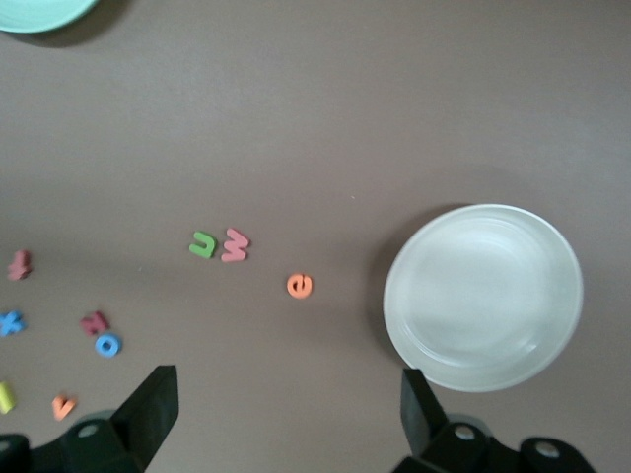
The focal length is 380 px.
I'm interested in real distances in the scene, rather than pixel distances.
The straight-line distance between the point at <520, 332> and the point at <64, 85> is 537 millimeters.
The camera is separated from the point at <56, 172> by 395 millimeters.
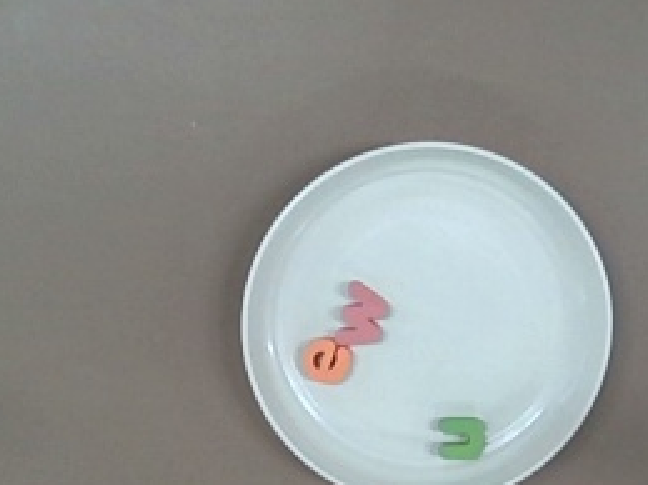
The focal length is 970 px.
The straight-line distance between the point at <414, 471> and the point at <258, 96> is 222 millimeters.
The camera is separated from the point at <266, 233> by 539 millimeters.
